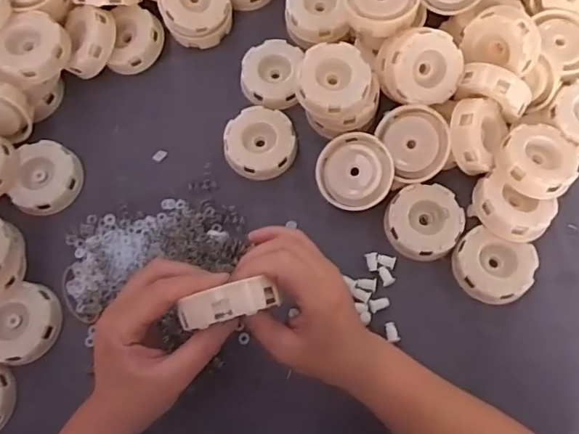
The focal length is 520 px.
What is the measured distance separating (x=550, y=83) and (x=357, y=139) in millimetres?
176

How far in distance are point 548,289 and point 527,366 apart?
0.068 meters

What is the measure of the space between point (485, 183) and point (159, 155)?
29.7cm

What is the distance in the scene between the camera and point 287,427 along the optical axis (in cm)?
43.5

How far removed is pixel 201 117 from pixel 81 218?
0.473ft

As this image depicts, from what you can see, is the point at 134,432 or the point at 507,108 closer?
the point at 134,432

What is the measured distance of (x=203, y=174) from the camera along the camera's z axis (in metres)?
0.484

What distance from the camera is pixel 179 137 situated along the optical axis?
1.639ft

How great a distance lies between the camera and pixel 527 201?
44.4 cm

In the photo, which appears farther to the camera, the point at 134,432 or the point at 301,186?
the point at 301,186

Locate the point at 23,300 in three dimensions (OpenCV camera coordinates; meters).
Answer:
(-0.224, 0.071, 0.445)

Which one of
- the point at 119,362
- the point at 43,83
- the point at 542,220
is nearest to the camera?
the point at 119,362

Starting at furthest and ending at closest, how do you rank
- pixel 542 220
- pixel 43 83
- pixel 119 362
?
pixel 43 83
pixel 542 220
pixel 119 362

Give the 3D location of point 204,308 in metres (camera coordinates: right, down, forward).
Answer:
(-0.051, 0.055, 0.313)

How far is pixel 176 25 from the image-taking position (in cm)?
50.3

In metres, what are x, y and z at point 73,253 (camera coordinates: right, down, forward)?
(-0.190, 0.032, 0.465)

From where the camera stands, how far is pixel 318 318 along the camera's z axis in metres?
0.327

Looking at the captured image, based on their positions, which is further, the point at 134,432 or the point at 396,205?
the point at 396,205

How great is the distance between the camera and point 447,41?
1.457 feet

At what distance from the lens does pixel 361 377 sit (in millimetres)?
351

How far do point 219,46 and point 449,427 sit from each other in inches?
15.82

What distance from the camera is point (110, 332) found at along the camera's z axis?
1.046 ft

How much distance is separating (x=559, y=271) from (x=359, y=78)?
24.1cm
